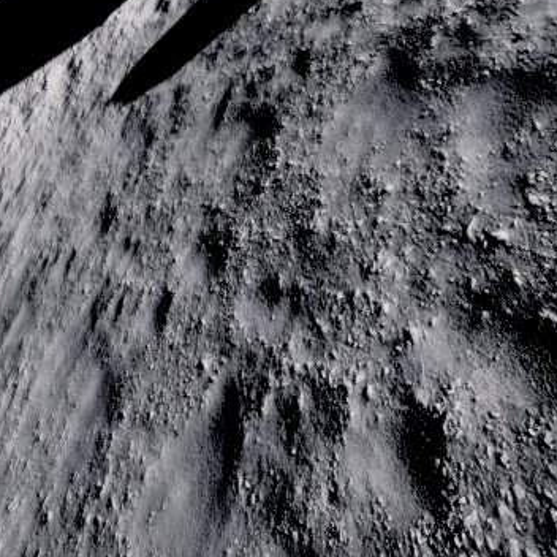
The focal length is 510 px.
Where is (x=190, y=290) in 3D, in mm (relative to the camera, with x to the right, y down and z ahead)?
(-1081, 98, 6434)

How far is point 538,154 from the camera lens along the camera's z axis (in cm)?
365

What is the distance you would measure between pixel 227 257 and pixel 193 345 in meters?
1.11

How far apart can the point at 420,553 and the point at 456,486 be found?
426 mm

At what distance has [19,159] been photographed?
16084 mm

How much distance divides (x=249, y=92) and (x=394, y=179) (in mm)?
4369

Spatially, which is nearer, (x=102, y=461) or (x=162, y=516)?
(x=162, y=516)

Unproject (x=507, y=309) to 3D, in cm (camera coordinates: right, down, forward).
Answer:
(152, 18, 336)

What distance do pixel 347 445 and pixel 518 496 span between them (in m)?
1.24

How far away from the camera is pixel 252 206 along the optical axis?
634cm

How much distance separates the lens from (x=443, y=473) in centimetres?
325

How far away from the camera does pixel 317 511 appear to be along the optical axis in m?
3.80

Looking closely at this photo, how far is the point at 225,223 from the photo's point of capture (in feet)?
21.7

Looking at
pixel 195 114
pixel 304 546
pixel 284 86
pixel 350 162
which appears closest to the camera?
pixel 304 546

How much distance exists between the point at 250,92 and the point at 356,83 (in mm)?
2688

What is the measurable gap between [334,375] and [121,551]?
107 inches

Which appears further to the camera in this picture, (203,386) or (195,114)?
(195,114)

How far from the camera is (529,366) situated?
123 inches

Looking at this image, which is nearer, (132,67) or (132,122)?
(132,122)

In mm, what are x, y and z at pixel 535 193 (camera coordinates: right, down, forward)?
(1864, -627, 3541)

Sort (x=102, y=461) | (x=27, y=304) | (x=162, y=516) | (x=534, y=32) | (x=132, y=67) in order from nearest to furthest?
(x=534, y=32) → (x=162, y=516) → (x=102, y=461) → (x=27, y=304) → (x=132, y=67)

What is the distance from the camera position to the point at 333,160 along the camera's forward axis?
5528 mm

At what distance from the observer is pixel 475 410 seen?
10.7 feet
